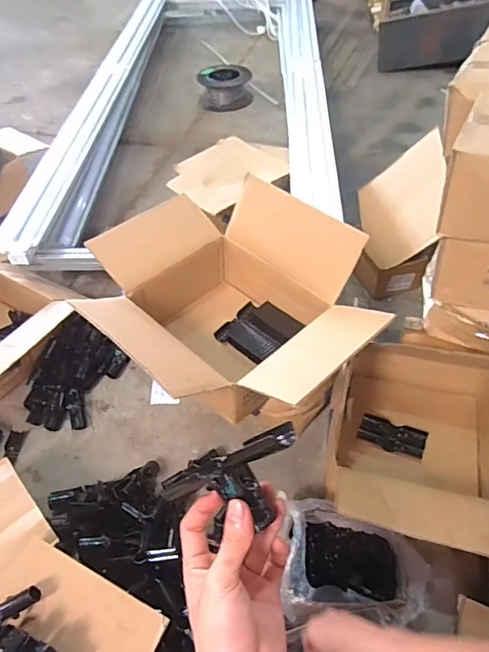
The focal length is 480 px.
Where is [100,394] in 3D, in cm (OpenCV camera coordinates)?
(-34.3, 16.6, 111.7)

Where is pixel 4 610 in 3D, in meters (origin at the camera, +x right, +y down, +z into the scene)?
(-0.335, 0.395, 0.605)

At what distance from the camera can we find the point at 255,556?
37.7cm

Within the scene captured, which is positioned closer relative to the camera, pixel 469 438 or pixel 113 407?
pixel 469 438

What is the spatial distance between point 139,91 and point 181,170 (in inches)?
37.00

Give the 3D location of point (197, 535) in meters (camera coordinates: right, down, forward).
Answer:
(-0.039, 0.173, 0.376)

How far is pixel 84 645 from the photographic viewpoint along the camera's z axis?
1.924 feet

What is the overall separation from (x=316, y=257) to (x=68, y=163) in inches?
37.28

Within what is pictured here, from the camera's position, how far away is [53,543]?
2.303 feet

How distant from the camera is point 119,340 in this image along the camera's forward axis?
77.0 cm

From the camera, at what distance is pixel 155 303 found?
1.023m

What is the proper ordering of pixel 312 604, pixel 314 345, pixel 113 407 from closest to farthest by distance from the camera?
pixel 312 604 < pixel 314 345 < pixel 113 407

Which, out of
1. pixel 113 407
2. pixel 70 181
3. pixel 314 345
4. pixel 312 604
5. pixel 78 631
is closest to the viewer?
pixel 78 631

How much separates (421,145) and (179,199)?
25.11 inches

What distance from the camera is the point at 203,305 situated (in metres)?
1.121

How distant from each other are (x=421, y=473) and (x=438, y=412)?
17.8cm

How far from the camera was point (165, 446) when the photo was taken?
3.314 ft

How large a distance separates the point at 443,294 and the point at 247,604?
0.743m

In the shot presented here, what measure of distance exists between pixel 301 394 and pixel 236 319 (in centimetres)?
37.6

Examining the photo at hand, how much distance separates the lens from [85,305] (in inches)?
32.58

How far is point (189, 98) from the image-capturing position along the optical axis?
2312mm

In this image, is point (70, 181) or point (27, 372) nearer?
point (27, 372)

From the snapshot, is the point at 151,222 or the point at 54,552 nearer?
the point at 54,552
